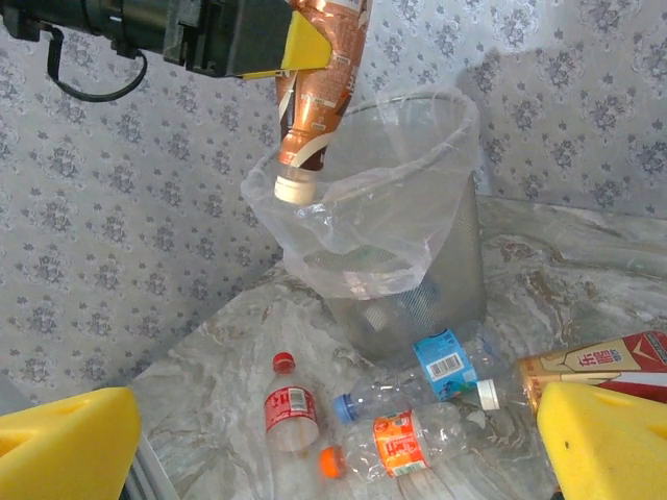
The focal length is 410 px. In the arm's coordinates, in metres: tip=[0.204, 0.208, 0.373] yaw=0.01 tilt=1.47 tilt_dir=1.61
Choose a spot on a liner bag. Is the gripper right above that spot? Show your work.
Liner bag: pixel (344, 240)
Going straight down, the gripper lands: below the picture
Gap right in the picture: about -0.026 m
Gap up in the picture: about 0.254 m
Picture right, in the arm's axes = (cos(yaw), sin(yaw)) = (cos(0.01), sin(0.01)) = (1.000, 0.010)
Picture up, in the arm's axes = (-sin(yaw), cos(yaw)) = (-0.010, 1.000)
Move = gap right * picture right + gap up * picture up = -0.026 * (1.000, 0.010) + 0.254 * (-0.010, 1.000) = (-0.029, 0.254) m
New position = tip + move = (0.204, 0.208) + (-0.029, 0.254) = (0.175, 0.462) m
Distance to move = sqrt((-0.029)^2 + 0.254^2) = 0.256 m
Lined up (within 0.02 m)? 0.256 >= 0.02, so no
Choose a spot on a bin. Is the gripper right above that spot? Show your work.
Bin: pixel (448, 251)
Going straight down, the gripper lands: below the picture
Gap right in the picture: about 0.065 m
Gap up in the picture: about 0.316 m
Picture right, in the arm's axes = (cos(yaw), sin(yaw)) = (cos(0.01), sin(0.01)) = (1.000, 0.010)
Picture up, in the arm's axes = (-sin(yaw), cos(yaw)) = (-0.010, 1.000)
Move = gap right * picture right + gap up * picture up = 0.065 * (1.000, 0.010) + 0.316 * (-0.010, 1.000) = (0.062, 0.317) m
New position = tip + move = (0.204, 0.208) + (0.062, 0.317) = (0.266, 0.525) m
Distance to move = sqrt(0.062^2 + 0.317^2) = 0.323 m
Lined up (within 0.02 m)? 0.323 >= 0.02, so no
